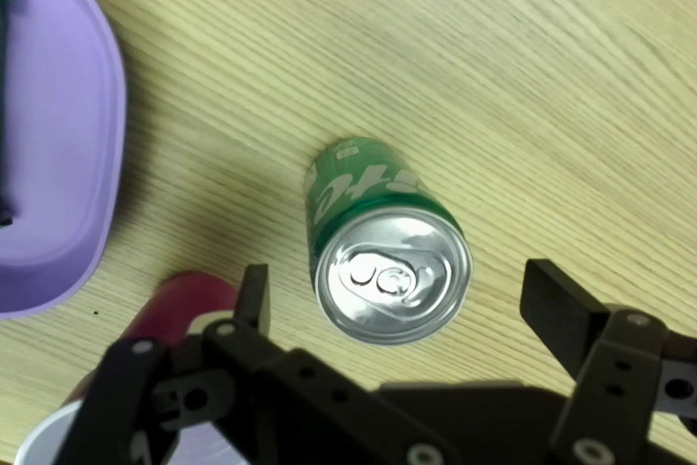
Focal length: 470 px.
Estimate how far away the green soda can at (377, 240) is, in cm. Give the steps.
Physical size ≈ 5.2 cm
Opposite edges: (309, 245), (462, 235)
Apparent size = sqrt((462 - 309)^2 + (245 - 235)^2) = 153 px
Depth = focal length * physical size / apparent size = 470 * 5.2 / 153 = 16.0 cm
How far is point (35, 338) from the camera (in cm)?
28.1
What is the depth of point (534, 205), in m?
0.267
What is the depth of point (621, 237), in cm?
27.9
